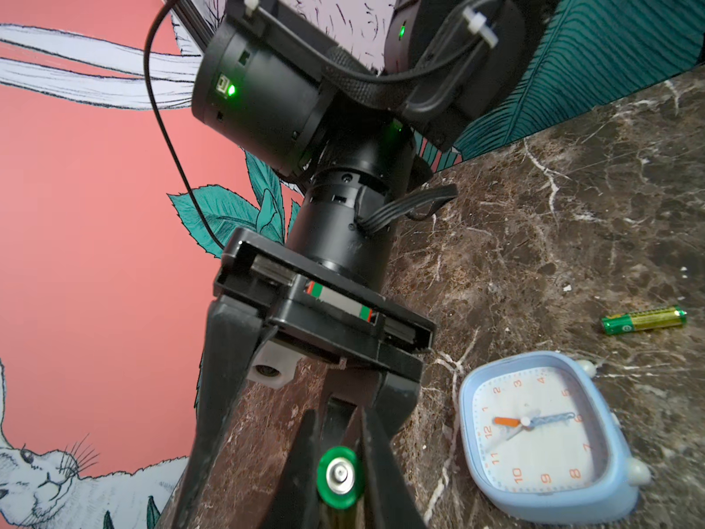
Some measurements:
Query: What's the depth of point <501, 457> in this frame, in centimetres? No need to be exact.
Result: 21 cm
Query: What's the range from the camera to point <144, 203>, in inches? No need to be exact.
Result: 19 in
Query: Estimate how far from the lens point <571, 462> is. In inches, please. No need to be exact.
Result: 7 in
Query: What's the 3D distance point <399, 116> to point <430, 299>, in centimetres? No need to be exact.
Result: 26 cm
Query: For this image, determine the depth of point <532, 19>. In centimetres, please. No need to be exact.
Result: 12 cm
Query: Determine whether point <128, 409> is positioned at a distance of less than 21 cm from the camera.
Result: No
